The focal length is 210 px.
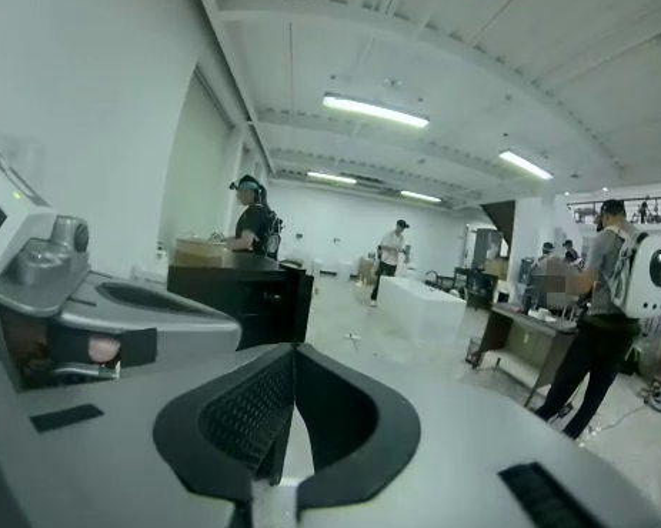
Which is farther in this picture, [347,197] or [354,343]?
[347,197]

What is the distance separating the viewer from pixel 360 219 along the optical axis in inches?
186.38

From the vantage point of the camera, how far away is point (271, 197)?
446.5 centimetres

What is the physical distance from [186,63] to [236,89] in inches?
40.96

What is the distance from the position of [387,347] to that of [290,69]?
324.9cm

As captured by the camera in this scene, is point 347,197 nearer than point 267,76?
No

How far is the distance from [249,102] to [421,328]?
3607 mm

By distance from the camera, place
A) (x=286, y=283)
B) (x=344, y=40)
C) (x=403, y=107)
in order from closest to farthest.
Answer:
(x=286, y=283) < (x=344, y=40) < (x=403, y=107)

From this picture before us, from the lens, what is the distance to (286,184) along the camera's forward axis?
4.439 metres

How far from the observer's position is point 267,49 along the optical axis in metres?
1.390

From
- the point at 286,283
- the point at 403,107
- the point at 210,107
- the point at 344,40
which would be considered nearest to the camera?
the point at 286,283

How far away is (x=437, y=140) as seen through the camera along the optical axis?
9.353ft

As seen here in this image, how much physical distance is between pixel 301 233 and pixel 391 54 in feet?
12.103

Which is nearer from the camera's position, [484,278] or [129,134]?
[129,134]

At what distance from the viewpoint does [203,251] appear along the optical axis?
1.988 feet

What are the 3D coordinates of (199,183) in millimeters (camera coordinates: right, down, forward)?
(-1443, -879, 2020)

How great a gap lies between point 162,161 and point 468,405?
9.843 ft

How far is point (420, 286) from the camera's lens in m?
3.596

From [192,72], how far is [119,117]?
0.867 meters

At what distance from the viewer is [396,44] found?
1264 mm

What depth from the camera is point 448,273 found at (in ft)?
16.820

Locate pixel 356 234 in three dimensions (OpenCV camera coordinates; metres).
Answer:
(0.576, -0.640, 4.798)

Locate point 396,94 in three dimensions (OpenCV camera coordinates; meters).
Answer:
(0.791, -1.840, 1.976)
